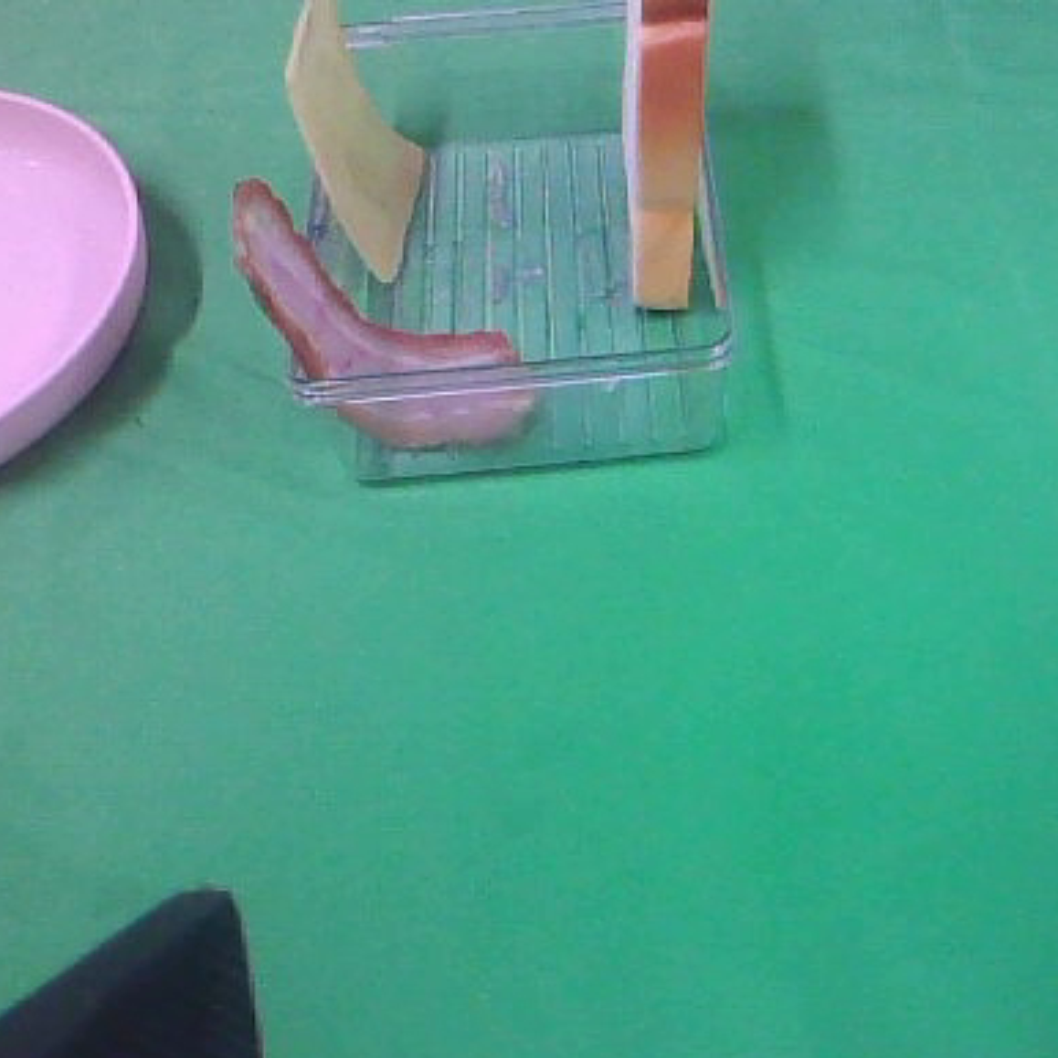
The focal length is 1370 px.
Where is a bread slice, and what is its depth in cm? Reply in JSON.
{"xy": [672, 157], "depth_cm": 43.0}
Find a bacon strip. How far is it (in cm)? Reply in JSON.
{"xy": [333, 341], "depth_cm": 41.8}
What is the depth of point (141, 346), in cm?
47.7
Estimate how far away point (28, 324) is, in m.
0.478
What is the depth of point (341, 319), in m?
0.427
